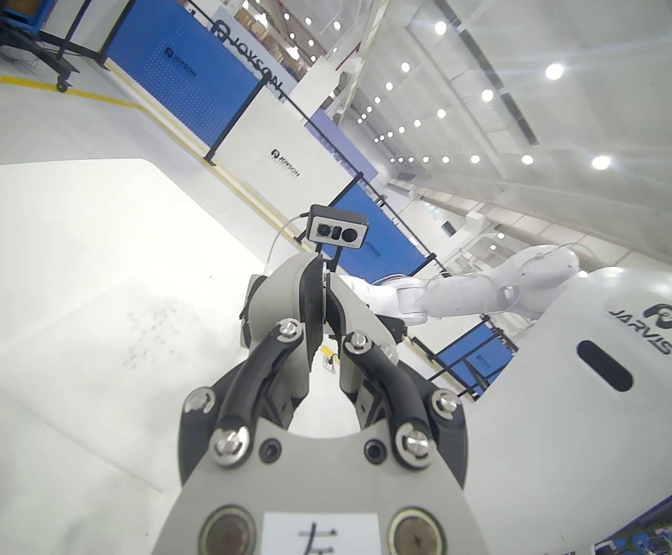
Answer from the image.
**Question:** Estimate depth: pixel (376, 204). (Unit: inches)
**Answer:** about 127.3 in

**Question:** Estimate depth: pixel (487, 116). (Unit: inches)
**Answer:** about 182.6 in

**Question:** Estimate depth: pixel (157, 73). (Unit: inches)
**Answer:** about 98.5 in

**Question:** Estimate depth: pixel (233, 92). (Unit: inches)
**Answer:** about 103.9 in

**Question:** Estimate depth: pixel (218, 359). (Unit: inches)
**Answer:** about 15.6 in

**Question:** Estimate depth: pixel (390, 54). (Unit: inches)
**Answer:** about 203.8 in

